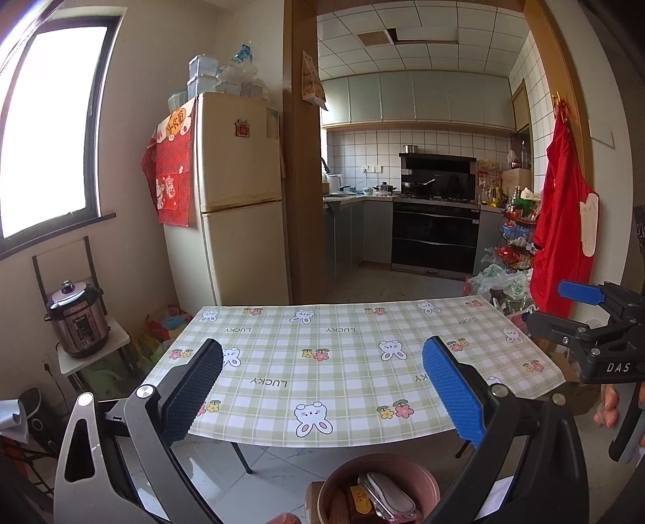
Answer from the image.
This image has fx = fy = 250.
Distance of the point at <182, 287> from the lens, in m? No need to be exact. 1.18 meters
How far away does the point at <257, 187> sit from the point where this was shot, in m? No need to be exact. 1.08 meters
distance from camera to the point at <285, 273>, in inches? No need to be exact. 54 inches
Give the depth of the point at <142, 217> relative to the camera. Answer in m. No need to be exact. 1.11 meters
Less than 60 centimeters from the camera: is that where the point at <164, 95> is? no
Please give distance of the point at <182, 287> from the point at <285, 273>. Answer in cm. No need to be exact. 58 centimeters
